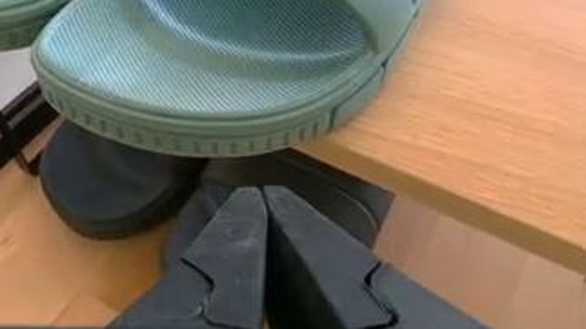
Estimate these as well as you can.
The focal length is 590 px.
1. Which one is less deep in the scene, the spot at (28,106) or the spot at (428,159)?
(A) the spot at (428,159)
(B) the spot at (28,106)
(A)
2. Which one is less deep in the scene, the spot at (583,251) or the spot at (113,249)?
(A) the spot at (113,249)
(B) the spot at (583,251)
(B)
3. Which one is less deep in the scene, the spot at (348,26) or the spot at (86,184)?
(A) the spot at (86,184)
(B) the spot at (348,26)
(B)
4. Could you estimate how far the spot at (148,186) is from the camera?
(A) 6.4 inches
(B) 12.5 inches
(B)
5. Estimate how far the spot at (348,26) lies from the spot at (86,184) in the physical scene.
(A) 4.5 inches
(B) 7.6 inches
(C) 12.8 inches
(B)
